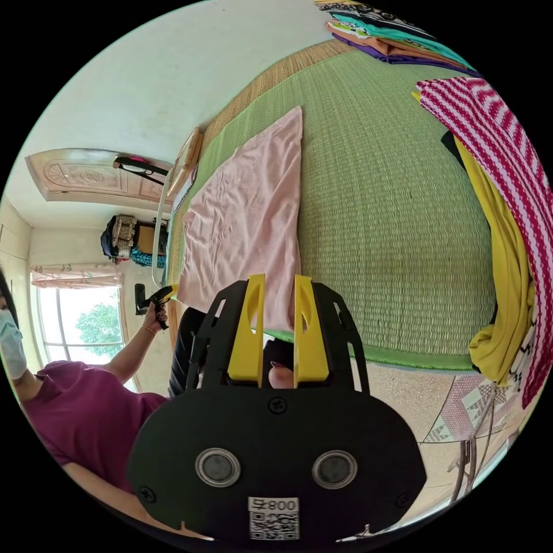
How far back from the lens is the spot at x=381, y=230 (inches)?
7.3

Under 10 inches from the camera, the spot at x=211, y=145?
No

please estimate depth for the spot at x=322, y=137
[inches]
9.4

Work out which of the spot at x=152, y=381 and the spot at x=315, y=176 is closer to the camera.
spot at x=315, y=176

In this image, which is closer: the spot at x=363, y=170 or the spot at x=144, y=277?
spot at x=363, y=170

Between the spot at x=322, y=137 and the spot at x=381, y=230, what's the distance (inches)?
9.0

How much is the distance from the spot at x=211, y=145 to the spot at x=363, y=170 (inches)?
31.6

